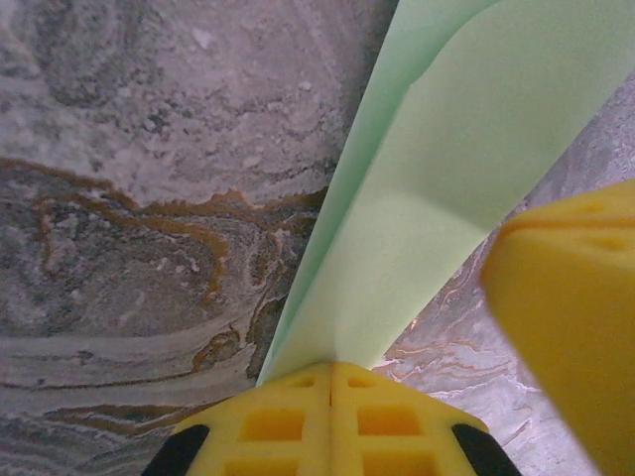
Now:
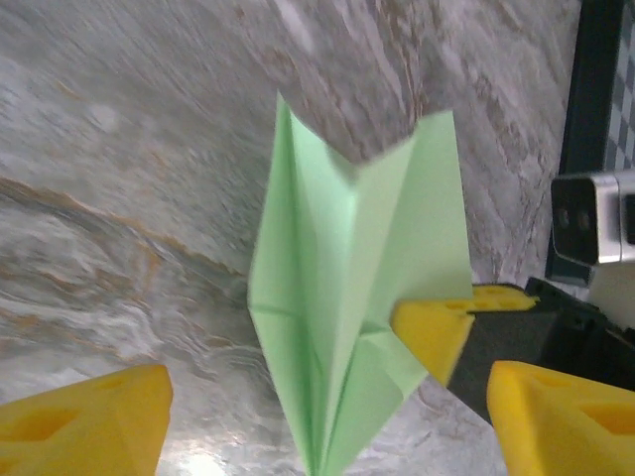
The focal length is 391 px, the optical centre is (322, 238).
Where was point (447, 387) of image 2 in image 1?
moved
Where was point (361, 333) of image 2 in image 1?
moved
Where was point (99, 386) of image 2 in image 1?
on the gripper
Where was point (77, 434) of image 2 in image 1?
on the gripper
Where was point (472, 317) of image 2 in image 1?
moved
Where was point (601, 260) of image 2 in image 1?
out of view
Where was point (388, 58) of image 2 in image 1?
out of view
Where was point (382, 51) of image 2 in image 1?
out of view
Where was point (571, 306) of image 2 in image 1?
moved
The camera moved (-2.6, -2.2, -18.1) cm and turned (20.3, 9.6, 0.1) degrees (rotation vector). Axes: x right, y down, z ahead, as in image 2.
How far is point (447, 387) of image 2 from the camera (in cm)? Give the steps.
In image 1: it moved, so can't triangulate
Depth ≈ 17.0 cm
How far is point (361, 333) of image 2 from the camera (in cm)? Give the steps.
In image 1: it moved, so can't triangulate
Depth ≈ 18.7 cm
